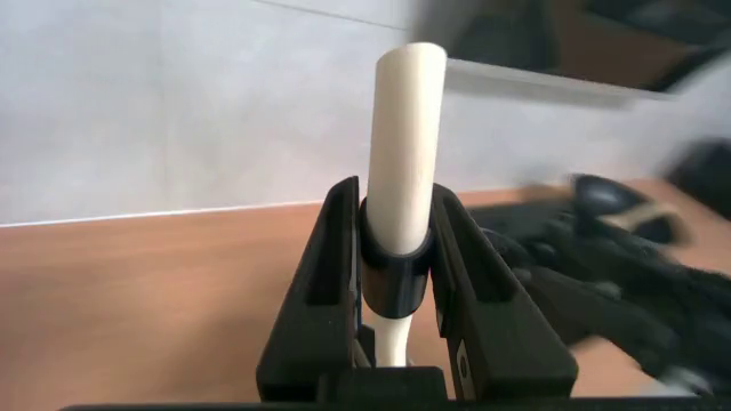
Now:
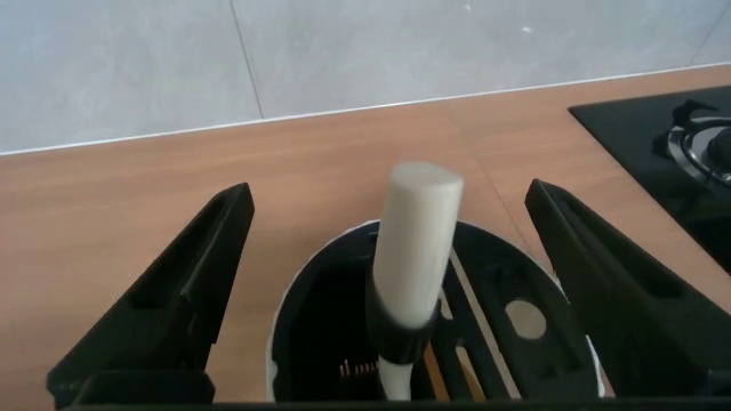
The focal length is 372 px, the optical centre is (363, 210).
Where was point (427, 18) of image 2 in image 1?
[311, 145]
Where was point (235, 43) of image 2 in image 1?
[152, 150]
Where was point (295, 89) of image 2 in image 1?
[197, 187]
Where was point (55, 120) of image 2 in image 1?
out of view
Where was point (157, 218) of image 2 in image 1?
[70, 313]
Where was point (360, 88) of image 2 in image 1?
[253, 188]
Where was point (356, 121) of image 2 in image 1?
[251, 217]
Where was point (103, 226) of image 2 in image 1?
[5, 325]
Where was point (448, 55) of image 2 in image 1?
[323, 169]
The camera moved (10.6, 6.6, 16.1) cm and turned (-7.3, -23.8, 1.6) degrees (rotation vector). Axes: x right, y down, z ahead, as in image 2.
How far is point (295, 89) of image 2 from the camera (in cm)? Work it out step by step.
Same point in image 1: (197, 187)
Lens distortion: small
Without the rotation = (197, 187) rotated by (7.3, 23.8, -1.6) degrees = (359, 145)
Disparity in x = 359 - 295 = 64 px
Pixels from centre = 359 - 363 = -4 px
Depth = (focal length * move right - pixels from centre * move ahead) / disparity = (372 * 10.6 - (-4) * 16.1) / 64 = (3943.2 - (-64.4)) / 64 = 4007.6 / 64 = 62.6 cm
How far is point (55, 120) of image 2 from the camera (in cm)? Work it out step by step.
Same point in image 1: out of view, so can't triangulate
Depth by eye ~ 56.5 cm
